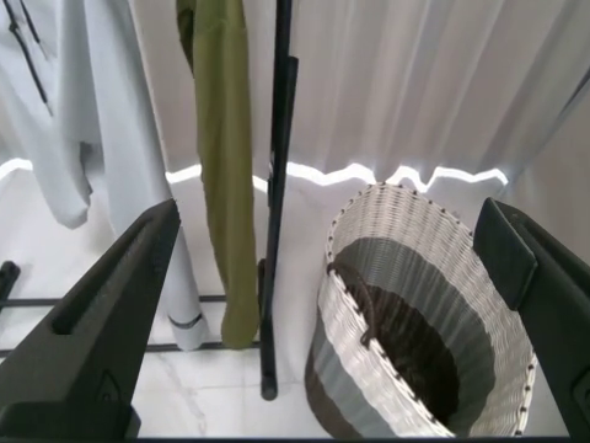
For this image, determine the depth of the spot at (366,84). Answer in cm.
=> 132.8 cm
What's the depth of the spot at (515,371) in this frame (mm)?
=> 673 mm
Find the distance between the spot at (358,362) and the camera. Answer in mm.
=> 658 mm
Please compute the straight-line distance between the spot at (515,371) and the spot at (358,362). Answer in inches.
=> 10.9 in
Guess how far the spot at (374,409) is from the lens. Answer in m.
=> 0.677 m
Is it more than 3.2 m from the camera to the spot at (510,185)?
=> no
